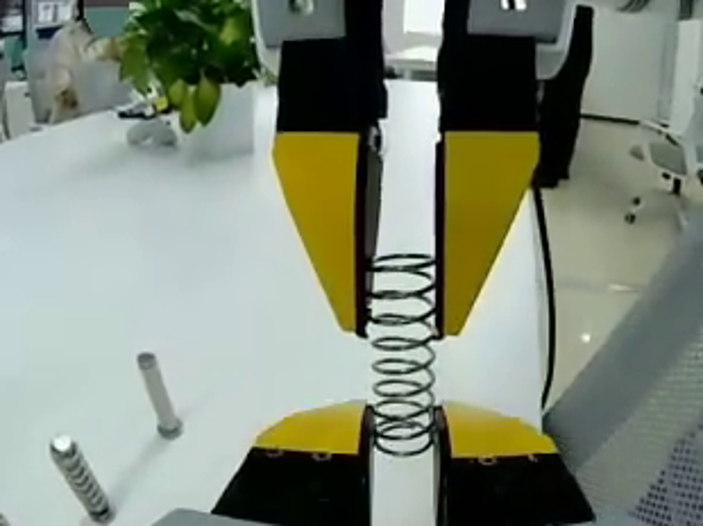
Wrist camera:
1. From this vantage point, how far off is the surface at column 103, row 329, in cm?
It's about 35.8 cm away.
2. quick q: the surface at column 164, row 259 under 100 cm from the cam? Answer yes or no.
yes
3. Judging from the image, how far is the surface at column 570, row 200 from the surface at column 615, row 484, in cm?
It's about 298.4 cm.
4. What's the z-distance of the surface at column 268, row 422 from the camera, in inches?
I'd estimate 11.2 in.
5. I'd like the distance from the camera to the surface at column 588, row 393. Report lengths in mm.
It's about 255 mm away.
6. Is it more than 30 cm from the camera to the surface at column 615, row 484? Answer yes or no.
no
